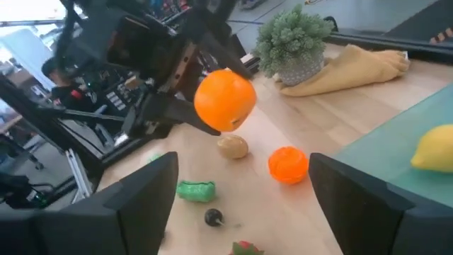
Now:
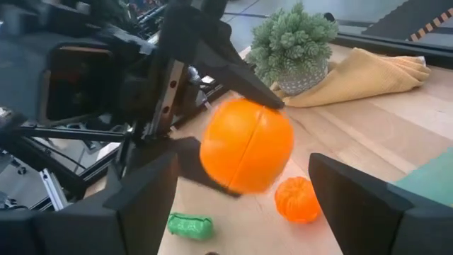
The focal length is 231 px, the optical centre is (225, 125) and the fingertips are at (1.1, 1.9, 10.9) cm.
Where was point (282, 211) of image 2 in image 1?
[273, 172]
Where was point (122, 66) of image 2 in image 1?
[157, 38]
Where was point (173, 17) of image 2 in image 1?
[193, 14]
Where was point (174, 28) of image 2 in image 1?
[193, 21]
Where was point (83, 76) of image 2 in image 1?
[131, 40]
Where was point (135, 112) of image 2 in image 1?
[157, 71]
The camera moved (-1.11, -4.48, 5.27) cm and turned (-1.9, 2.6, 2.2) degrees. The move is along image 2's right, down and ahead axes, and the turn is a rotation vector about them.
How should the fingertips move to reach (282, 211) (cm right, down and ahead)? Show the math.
In image 1: (273, 172)
Lens distortion: small
Without the rotation = (273, 172) rotated by (1.9, -2.6, -2.2) degrees = (263, 162)
Disparity in y = 162 - 211 = -49 px
Pixels from centre = 162 - 125 = 37 px
Depth = (focal length * move down - pixels from centre * move ahead) / disparity = (231 * (-4.48) - 37 * 5.27) / (-49) = (-1034.88 - 194.99) / (-49) = -1229.87 / (-49) = 25.1 cm
Right of the camera = (x - centre x) * depth / focal length = (282 - 225) * 25.1 / 231 = 6.2 cm
Down from the camera = (y - centre y) * depth / focal length = (211 - 125) * 25.1 / 231 = 9.3 cm
From the fingertips = (right, down, depth) - fingertips = (6.2, 9.3, 25.1) - (1.1, 1.9, 10.9) = (5.1, 7.4, 14.2) cm
Is that point where the fingertips would close? no
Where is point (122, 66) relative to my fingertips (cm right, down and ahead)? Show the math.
In image 1: (157, 38)
Lens distortion: small
Without the rotation = (157, 38) rotated by (1.9, -2.6, -2.2) degrees = (141, 31)
Disparity in y = 31 - 66 = -35 px
Pixels from centre = 31 - 125 = -94 px
Depth = (focal length * move down - pixels from centre * move ahead) / disparity = (231 * (-4.48) - (-94) * 5.27) / (-35) = (-1034.88 - (-495.38)) / (-35) = -539.5 / (-35) = 15.4 cm
Right of the camera = (x - centre x) * depth / focal length = (122 - 225) * 15.4 / 231 = -6.9 cm
Down from the camera = (y - centre y) * depth / focal length = (66 - 125) * 15.4 / 231 = -3.9 cm
From the fingertips = (right, down, depth) - fingertips = (-6.9, -3.9, 15.4) - (1.1, 1.9, 10.9) = (-8.0, -5.8, 4.5) cm
Is that point where the fingertips would close? no
